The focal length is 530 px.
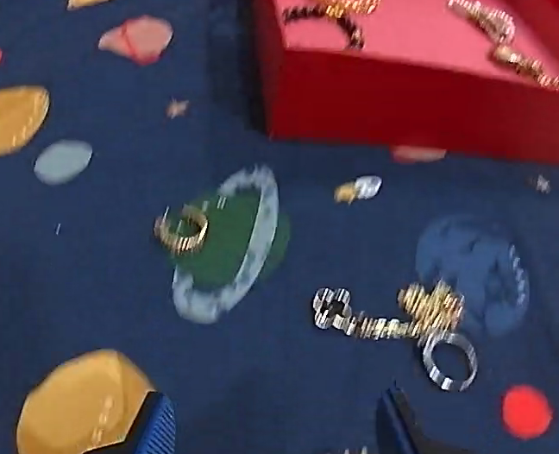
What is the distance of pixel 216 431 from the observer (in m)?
0.147

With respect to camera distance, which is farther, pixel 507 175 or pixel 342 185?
pixel 507 175

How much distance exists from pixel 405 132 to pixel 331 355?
11.6 cm

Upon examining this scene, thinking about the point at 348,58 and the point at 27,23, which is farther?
the point at 27,23

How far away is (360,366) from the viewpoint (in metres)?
0.169

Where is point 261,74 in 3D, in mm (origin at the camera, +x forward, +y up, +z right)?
(261, 77, -9)

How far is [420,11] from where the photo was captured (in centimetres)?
36.3

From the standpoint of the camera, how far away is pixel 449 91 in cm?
22.0

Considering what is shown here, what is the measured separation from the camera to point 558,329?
0.191 metres

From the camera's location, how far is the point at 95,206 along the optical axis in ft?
0.643

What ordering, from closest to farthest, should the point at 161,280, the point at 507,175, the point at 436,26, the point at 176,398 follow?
the point at 176,398
the point at 161,280
the point at 507,175
the point at 436,26

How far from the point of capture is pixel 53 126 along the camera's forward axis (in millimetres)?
224

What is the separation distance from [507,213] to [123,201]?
6.61 inches

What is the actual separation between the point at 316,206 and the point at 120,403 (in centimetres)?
10.8

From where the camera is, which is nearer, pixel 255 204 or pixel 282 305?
pixel 282 305

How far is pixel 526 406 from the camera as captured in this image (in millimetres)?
167

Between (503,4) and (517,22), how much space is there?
1.30 inches

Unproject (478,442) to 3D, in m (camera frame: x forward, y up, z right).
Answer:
(0.156, -0.070, 0.066)

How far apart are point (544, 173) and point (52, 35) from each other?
28.6 centimetres

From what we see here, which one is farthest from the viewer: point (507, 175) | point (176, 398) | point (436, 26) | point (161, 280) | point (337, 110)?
point (436, 26)

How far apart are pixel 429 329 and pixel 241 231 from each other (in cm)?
7.8

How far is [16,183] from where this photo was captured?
7.81 inches

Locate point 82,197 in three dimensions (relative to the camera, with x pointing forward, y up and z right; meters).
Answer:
(0.198, 0.012, -0.077)
